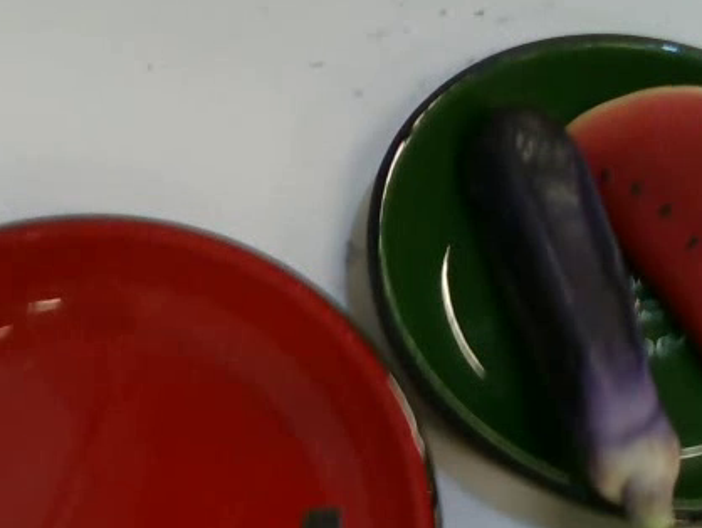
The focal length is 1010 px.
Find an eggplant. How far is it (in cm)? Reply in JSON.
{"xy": [531, 192], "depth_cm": 40.9}
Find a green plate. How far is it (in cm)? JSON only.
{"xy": [437, 301], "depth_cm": 42.2}
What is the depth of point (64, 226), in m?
0.389
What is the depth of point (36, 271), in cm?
39.5
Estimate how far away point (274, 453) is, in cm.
38.5
